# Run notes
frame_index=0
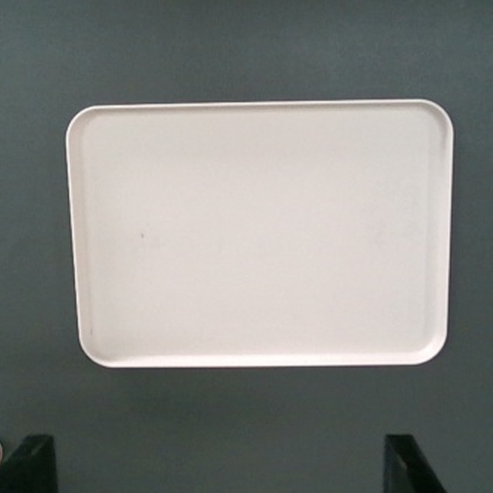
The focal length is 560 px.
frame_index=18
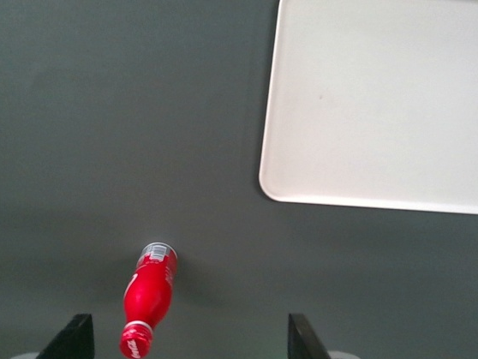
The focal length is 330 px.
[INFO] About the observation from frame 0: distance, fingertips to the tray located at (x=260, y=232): 41cm.
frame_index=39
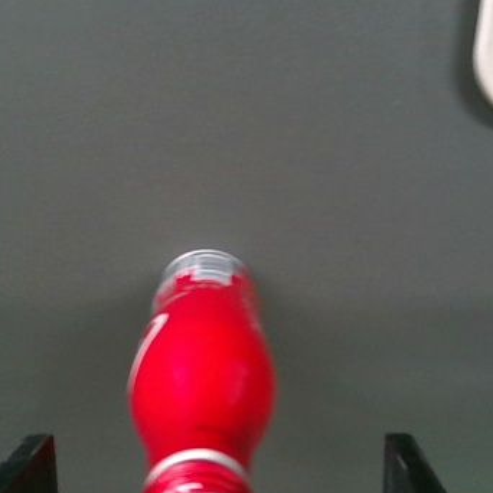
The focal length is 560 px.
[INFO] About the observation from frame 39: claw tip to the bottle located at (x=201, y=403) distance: 2cm.
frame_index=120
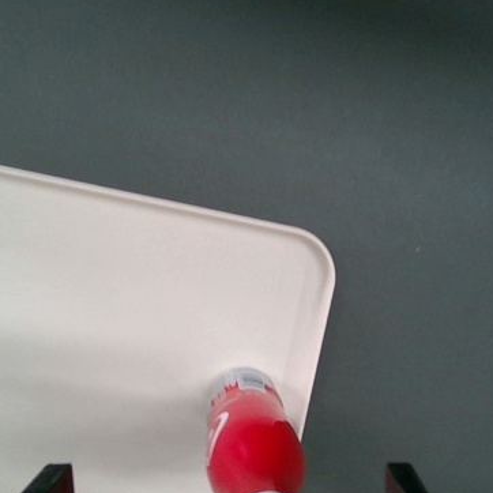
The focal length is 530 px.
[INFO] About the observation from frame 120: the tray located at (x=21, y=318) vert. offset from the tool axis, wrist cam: 1cm up.
